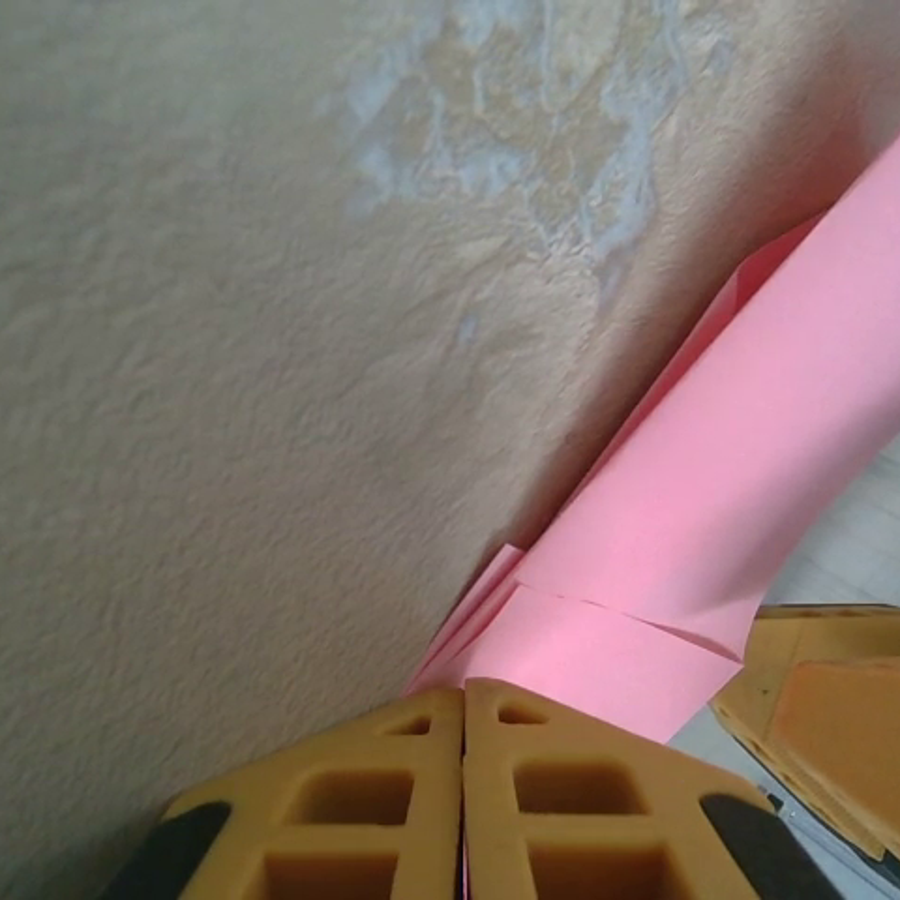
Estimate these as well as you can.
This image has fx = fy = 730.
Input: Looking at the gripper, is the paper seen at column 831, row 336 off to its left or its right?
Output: right
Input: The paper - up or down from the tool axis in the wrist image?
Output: up
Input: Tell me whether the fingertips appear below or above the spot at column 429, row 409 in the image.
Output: below
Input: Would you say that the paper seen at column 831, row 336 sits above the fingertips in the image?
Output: yes
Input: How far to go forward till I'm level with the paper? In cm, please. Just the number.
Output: 4.1
